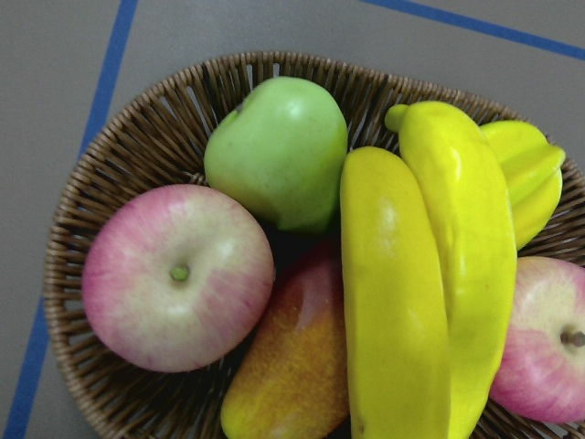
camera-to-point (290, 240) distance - 0.240 metres.
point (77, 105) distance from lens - 0.249 metres.
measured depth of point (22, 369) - 0.223 metres.
